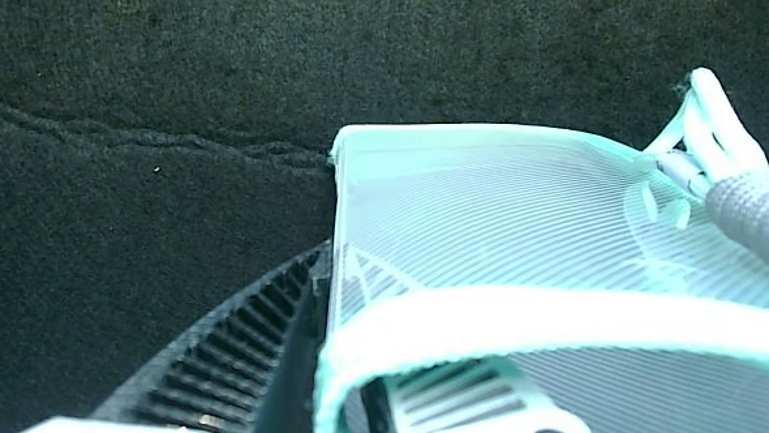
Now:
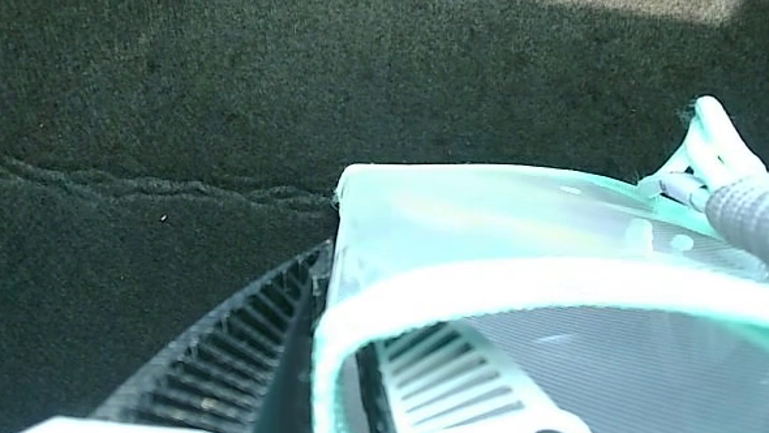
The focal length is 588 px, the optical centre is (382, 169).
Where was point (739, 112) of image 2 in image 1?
[732, 83]
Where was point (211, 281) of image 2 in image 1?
[199, 237]
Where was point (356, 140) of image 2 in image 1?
[353, 98]
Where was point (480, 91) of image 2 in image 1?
[476, 56]
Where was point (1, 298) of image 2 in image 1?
out of view
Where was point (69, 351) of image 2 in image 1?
[48, 308]
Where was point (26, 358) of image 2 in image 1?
[3, 314]
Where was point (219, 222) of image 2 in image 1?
[211, 177]
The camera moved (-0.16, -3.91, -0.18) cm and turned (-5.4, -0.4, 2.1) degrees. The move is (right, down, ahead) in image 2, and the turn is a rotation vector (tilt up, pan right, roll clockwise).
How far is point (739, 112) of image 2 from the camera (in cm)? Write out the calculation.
In image 1: (732, 83)
Lens distortion: small
Corrected for the turn = (732, 83) rotated by (5.4, 0.4, -2.1) degrees = (740, 12)
Shift in y = 12 - 112 = -100 px
Pixels from centre = 12 - 169 = -157 px
Depth = (focal length * move down - pixels from centre * move ahead) / shift = (588 * (-3.91) - (-157) * (-0.18)) / (-100) = (-2299.08 - 28.26) / (-100) = -2327.34 / (-100) = 23.3 cm
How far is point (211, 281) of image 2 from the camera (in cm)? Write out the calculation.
In image 1: (199, 237)
Lens distortion: small
Corrected for the turn = (199, 237) rotated by (5.4, 0.4, -2.1) degrees = (206, 188)
Shift in y = 188 - 281 = -93 px
Pixels from centre = 188 - 169 = 19 px
Depth = (focal length * move down - pixels from centre * move ahead) / shift = (588 * (-3.91) - 19 * (-0.18)) / (-93) = (-2299.08 - (-3.42)) / (-93) = -2295.66 / (-93) = 24.7 cm
